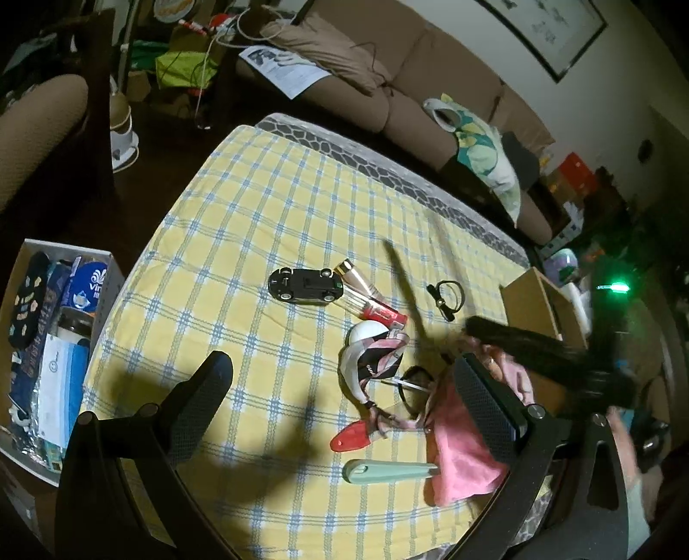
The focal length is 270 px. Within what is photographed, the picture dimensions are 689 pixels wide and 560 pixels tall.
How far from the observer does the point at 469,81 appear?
1.10 m

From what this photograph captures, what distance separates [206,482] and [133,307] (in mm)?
146

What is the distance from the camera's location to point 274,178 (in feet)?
1.05

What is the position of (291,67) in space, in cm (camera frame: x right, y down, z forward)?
(-17.5, -71.4, 68.3)

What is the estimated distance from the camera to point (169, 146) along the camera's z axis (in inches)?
30.03

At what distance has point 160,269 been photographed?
0.630 feet

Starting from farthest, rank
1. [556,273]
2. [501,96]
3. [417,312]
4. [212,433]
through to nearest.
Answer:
[501,96] > [556,273] > [417,312] > [212,433]

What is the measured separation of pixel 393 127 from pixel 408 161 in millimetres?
150

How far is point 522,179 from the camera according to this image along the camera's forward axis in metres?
1.32

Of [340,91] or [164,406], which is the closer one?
[164,406]

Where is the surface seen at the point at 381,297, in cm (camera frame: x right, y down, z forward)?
(4.1, 2.1, 28.7)

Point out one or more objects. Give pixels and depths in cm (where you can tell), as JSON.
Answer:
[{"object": "black hair tie", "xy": [448, 294]}, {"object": "pink cloth", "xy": [460, 444], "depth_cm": 20.7}, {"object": "mint green handle", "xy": [388, 470], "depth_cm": 19.2}, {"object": "white ball", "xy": [365, 330], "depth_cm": 24.6}, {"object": "cardboard box", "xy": [536, 301], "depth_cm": 37.1}, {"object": "black toy car", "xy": [305, 285], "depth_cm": 23.8}]

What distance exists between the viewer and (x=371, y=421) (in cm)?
20.8

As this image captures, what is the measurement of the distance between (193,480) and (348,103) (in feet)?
3.28

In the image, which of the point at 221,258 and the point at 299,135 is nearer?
the point at 221,258

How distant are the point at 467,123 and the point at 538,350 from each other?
124.8 centimetres

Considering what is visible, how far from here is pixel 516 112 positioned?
3.731 ft

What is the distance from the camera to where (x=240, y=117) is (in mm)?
875
